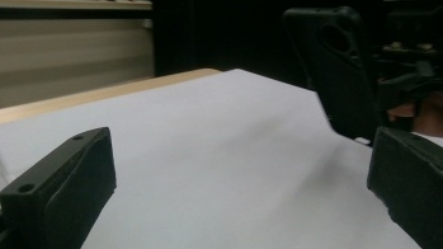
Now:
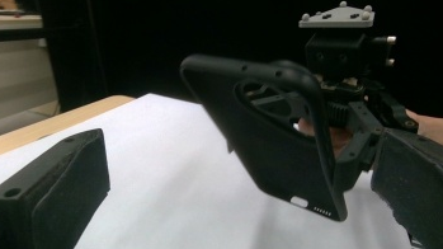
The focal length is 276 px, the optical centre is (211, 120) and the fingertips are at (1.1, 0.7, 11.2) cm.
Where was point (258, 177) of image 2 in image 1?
[331, 118]
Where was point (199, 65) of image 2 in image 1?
[295, 13]
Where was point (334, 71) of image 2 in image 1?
[409, 37]
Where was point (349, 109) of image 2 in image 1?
[416, 66]
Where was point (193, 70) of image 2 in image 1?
[291, 16]
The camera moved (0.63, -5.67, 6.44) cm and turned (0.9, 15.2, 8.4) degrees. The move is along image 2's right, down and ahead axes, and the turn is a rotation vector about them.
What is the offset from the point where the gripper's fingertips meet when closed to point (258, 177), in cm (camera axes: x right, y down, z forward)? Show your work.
Match in image 1: (331, 118)
Lens distortion: small
Corrected for the turn = (331, 118) rotated by (-0.9, -15.2, -8.4) degrees = (250, 111)
Shift in y = 111 - 177 = -66 px
Pixels from centre = 111 - 120 = -9 px
Depth = (focal length · move down - pixels from centre · move ahead) / shift = (276 · (-5.67) - (-9) · 6.44) / (-66) = (-1564.92 - (-57.96)) / (-66) = -1506.96 / (-66) = 22.8 cm
Right of the camera = (x - centre x) · depth / focal length = (258 - 211) · 22.8 / 276 = 3.9 cm
Down from the camera = (y - centre y) · depth / focal length = (177 - 120) · 22.8 / 276 = 4.7 cm
Offset = (right, down, depth) - fingertips = (3.9, 4.7, 22.8) - (1.1, 0.7, 11.2) = (2.8, 4.0, 11.6) cm
Between the fingers? no
